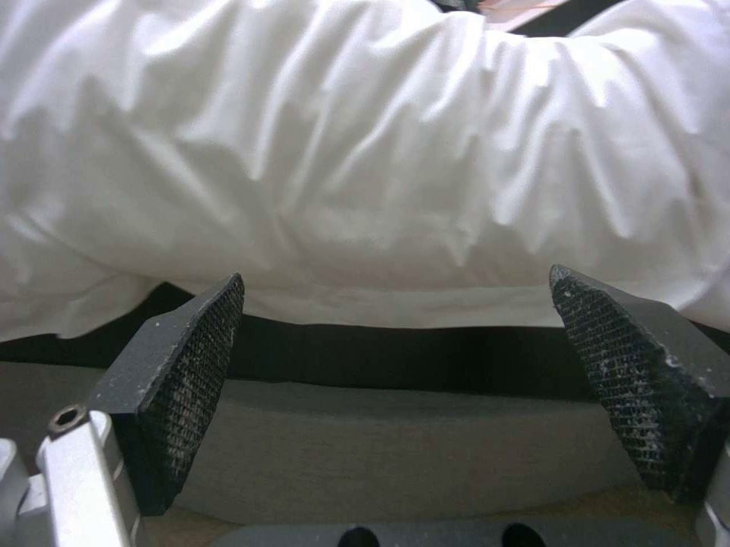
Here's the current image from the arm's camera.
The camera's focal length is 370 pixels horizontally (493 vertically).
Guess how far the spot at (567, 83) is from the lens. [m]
Around 0.373 m.
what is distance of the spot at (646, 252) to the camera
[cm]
It's about 38.8 cm away.
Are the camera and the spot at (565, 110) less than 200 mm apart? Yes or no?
No
